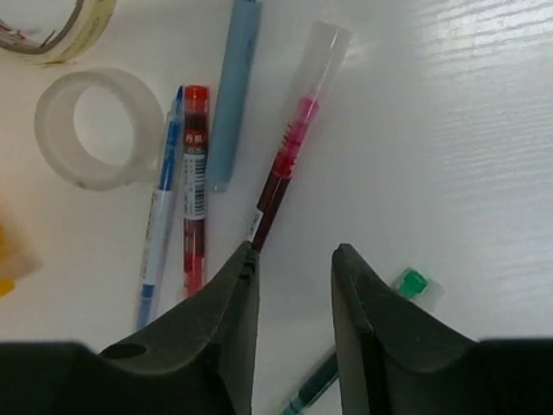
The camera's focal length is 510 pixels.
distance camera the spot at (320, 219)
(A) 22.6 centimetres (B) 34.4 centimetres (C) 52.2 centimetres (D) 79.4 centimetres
(A)
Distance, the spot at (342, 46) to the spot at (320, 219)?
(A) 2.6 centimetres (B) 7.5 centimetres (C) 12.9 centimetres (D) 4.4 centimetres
(B)
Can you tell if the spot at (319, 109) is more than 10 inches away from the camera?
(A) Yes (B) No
(B)
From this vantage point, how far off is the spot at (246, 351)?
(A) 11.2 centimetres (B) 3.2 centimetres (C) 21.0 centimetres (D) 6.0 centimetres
(A)
